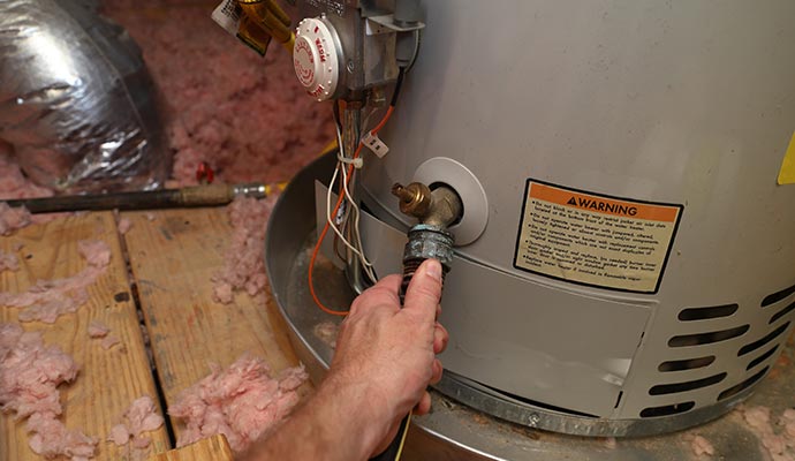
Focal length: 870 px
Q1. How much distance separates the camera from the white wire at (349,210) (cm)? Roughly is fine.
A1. 72 cm

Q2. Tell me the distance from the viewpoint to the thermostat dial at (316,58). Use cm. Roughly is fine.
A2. 61 cm

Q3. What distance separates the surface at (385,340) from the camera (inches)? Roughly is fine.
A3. 23 in

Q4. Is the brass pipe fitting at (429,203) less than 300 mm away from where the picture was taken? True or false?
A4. false

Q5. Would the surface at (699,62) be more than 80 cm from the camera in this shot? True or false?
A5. false

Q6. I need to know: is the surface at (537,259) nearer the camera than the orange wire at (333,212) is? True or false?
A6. true

